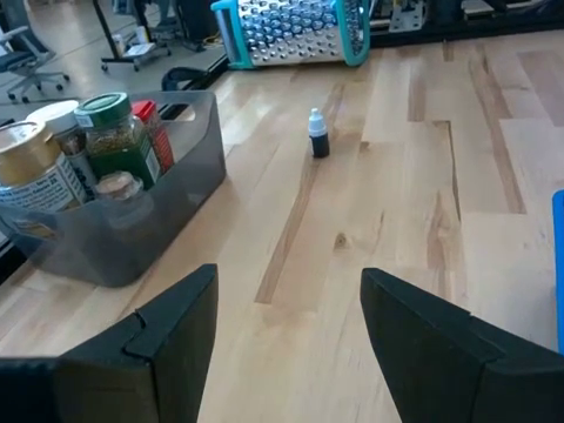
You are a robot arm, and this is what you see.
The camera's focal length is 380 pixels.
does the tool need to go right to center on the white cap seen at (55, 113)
Nope
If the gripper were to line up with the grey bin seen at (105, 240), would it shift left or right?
Pretty sure it's left.
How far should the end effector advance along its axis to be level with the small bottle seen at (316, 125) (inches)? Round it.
I'd say 11 inches.
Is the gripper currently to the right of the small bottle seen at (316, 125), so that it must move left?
Nope
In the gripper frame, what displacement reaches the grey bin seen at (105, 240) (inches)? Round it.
In gripper coordinates, the offset from the fingertips to the grey bin seen at (105, 240) is 5 inches to the left, 2 inches down and 6 inches forward.
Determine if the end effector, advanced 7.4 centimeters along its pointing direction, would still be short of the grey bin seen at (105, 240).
Yep
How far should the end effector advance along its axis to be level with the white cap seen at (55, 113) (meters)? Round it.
Close to 0.22 meters.
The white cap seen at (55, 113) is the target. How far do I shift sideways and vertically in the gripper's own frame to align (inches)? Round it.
Move the gripper 7 inches to the left and 1 inch up.
